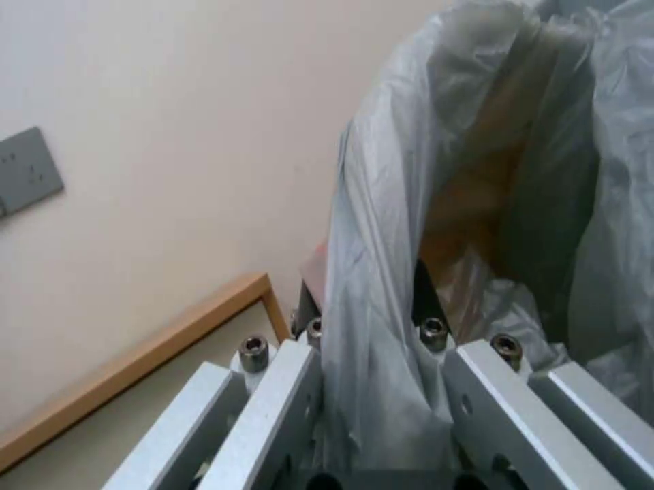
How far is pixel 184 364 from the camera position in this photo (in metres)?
0.31

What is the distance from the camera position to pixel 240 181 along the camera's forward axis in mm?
661

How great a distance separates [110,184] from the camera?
1.935ft

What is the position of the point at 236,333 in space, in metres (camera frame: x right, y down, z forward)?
(-0.089, 0.065, 0.326)

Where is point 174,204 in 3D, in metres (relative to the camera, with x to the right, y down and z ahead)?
(-0.285, -0.057, 0.622)

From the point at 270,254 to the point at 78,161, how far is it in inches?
14.02

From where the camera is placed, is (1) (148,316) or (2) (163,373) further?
(1) (148,316)

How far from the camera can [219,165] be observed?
25.63 inches

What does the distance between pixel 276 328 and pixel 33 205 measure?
1.640 ft

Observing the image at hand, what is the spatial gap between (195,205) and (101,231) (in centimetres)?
15.9

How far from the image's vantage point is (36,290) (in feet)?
1.80

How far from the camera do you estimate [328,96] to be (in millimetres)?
729

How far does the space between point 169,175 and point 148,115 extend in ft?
0.30

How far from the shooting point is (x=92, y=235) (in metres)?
0.58

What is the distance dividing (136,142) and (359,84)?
1.528 feet

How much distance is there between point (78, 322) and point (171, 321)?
14.8 cm

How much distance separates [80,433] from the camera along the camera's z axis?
0.920 ft

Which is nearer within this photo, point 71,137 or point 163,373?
point 163,373

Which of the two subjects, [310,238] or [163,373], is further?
[310,238]

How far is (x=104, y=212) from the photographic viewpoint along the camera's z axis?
1.919ft

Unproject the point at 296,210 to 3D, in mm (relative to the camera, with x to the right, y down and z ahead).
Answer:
(-64, -53, 694)
